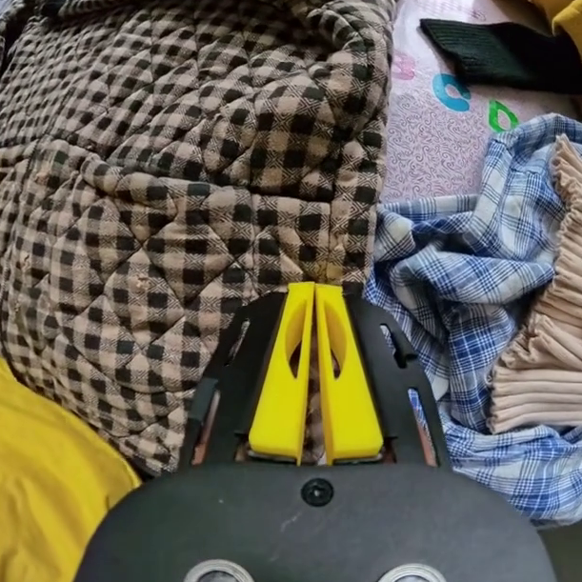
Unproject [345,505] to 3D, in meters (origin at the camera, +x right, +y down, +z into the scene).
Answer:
(0.010, 0.041, 0.042)

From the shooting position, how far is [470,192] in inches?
7.45

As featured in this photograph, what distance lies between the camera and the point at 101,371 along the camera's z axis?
0.168 metres

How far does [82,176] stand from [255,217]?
6.01 inches

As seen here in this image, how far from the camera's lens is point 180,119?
171mm

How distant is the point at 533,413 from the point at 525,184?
17.1 centimetres

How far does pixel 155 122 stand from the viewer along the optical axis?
17.7 centimetres

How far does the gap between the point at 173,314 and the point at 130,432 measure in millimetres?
103

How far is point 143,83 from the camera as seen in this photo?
0.176 m

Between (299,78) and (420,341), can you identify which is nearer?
(299,78)

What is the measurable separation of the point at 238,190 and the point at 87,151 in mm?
153

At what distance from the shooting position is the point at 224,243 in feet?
0.545

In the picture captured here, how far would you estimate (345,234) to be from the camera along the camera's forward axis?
6.33 inches

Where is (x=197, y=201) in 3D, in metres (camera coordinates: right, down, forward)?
(-0.059, -0.055, 0.157)

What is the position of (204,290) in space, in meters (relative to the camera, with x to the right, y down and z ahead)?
(-0.057, -0.001, 0.170)

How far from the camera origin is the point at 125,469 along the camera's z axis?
165 millimetres

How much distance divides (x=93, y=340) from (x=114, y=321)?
24 millimetres

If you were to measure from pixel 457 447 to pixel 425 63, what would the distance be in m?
0.337

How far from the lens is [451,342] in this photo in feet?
0.560
